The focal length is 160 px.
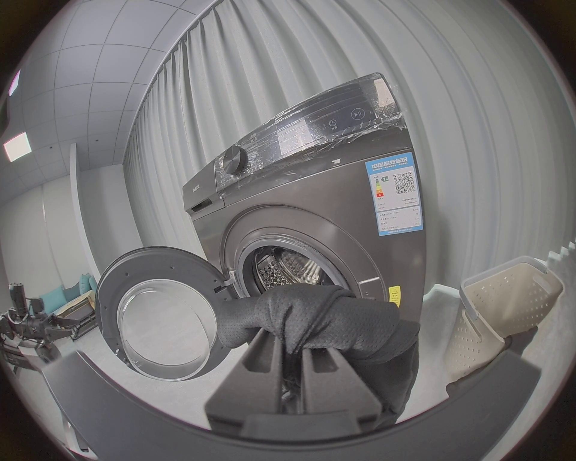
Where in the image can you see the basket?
[509,300]

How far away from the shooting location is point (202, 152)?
42.68 inches

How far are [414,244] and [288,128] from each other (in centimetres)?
27.1

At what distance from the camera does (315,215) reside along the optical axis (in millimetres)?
263

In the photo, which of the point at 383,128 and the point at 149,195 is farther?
the point at 149,195

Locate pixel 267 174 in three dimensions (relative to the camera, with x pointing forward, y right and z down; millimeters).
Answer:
(273, -39, -101)

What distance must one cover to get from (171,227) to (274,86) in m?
1.86

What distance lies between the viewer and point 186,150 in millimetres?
1122

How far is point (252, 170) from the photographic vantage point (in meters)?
0.28

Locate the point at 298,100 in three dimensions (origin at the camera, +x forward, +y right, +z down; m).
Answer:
(0.667, 0.050, -0.679)

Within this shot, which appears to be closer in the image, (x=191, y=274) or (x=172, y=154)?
(x=191, y=274)

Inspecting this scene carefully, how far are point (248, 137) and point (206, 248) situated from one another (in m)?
0.38

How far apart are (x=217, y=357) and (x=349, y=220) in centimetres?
57.9

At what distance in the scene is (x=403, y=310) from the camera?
22.9cm

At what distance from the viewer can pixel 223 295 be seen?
1.411ft

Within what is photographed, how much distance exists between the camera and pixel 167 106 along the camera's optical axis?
112.5 centimetres

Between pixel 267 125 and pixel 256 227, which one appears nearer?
pixel 267 125

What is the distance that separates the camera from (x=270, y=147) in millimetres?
252
